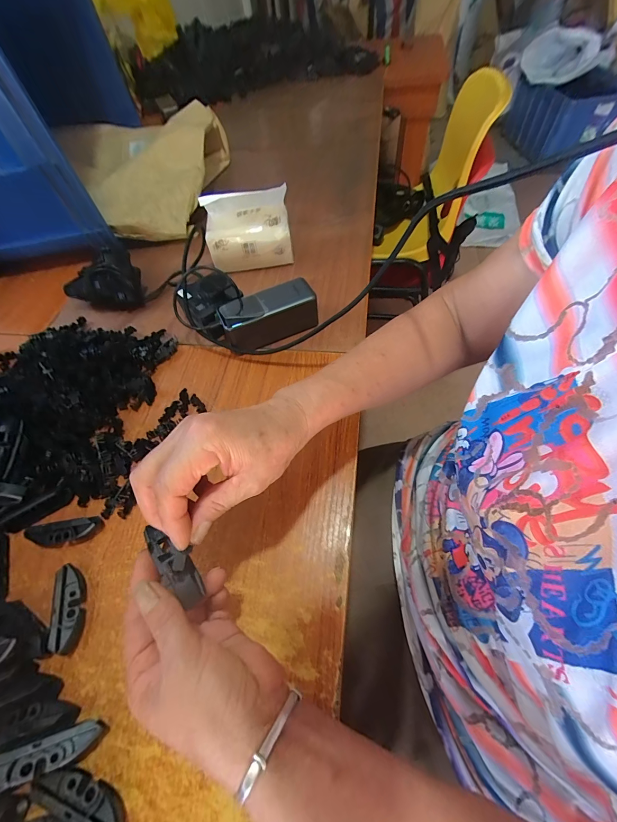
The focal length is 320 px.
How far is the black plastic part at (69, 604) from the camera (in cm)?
29.3
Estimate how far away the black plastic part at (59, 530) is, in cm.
32.7
